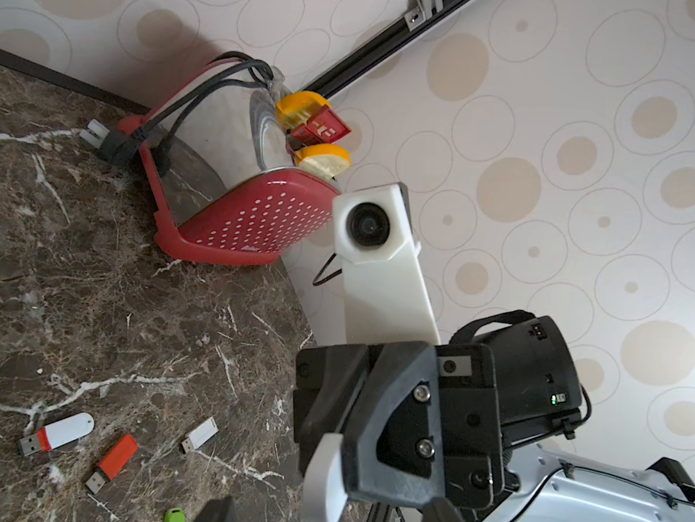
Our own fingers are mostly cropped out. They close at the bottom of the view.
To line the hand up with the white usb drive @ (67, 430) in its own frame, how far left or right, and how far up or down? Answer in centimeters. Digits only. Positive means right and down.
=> (-20.5, 13.7)
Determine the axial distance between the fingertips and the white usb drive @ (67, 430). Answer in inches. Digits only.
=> 6.6
